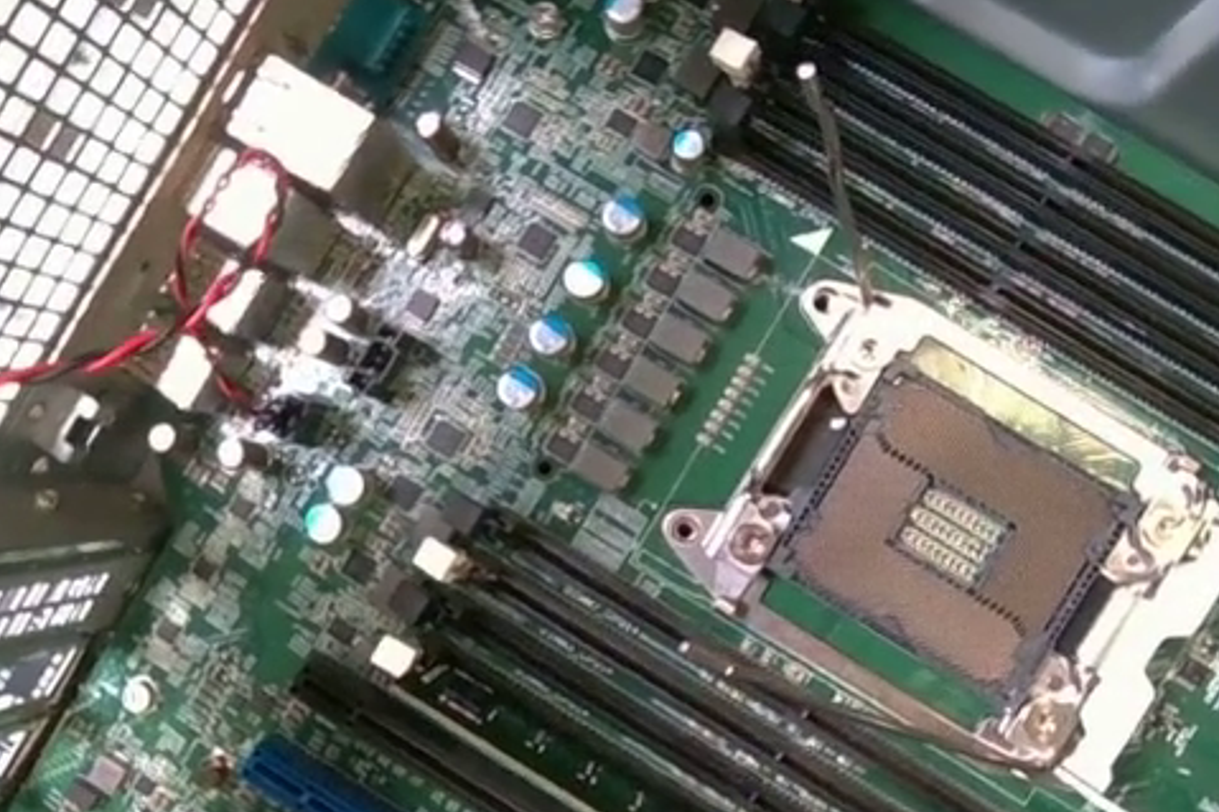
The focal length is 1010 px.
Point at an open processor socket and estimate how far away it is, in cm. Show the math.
Location: (953, 523)
Edges: (860, 693), (1057, 376)
Apparent span = sqrt((1057 - 860)**2 + (693 - 376)**2) = 373 px
Actual span ~ 7.8 cm
Depth = focal length * actual span / apparent span = 1010 * 7.8 / 373 = 21.1 cm
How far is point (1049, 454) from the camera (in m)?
0.207
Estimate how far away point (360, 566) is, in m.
0.217
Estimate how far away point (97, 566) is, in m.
0.199
